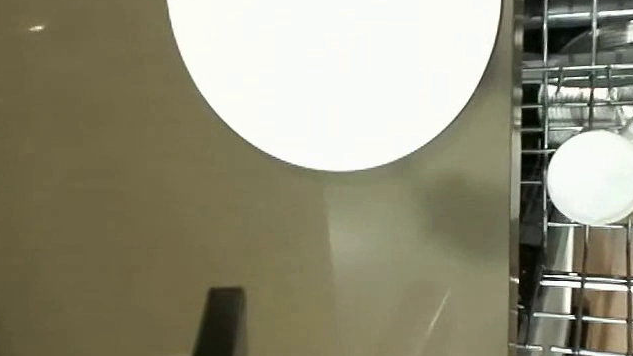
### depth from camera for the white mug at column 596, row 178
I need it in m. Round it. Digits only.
0.62

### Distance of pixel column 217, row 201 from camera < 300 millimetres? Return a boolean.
false

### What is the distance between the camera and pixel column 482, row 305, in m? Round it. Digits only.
0.46

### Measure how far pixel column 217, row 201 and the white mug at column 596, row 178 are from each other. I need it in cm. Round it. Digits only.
33

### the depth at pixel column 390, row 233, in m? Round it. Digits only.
0.47

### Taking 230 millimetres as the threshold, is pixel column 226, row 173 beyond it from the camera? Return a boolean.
true

